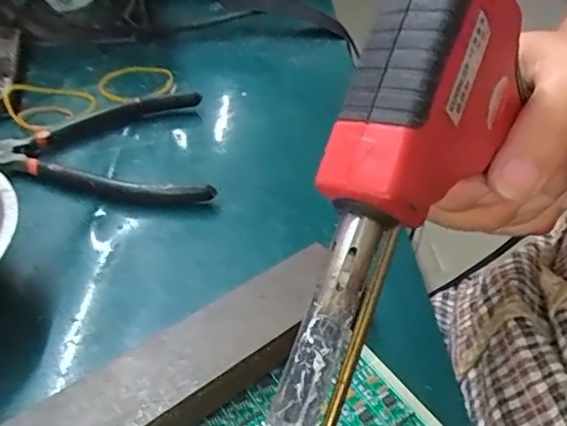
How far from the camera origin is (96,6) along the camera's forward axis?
43.2 cm

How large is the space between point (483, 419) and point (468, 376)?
3.0 centimetres

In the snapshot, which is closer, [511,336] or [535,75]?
[535,75]

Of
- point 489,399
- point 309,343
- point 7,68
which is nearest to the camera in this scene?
point 309,343

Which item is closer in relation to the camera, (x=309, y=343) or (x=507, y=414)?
(x=309, y=343)

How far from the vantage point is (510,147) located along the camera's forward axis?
0.188m

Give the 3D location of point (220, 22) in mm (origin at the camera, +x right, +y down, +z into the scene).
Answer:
(-53, -161, 468)

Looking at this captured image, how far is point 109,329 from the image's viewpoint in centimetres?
23.6

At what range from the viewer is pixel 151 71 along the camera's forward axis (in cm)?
41.4

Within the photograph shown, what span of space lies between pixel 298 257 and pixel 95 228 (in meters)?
0.110

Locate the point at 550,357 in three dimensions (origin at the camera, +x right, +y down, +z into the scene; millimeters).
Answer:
(110, 59, 227)

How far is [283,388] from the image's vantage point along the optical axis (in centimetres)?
14.8

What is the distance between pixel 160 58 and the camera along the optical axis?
46.6cm

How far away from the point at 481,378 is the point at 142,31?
0.367m

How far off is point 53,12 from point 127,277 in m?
0.270

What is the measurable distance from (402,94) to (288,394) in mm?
86

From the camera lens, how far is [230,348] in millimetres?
206

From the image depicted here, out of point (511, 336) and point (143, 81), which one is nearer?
point (511, 336)

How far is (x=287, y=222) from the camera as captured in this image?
294mm

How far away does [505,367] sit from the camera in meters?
0.238

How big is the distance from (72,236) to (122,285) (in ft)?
0.147

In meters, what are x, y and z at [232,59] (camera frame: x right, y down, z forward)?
(-0.041, -0.125, 0.448)

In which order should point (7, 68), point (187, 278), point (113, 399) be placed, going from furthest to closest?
point (7, 68), point (187, 278), point (113, 399)
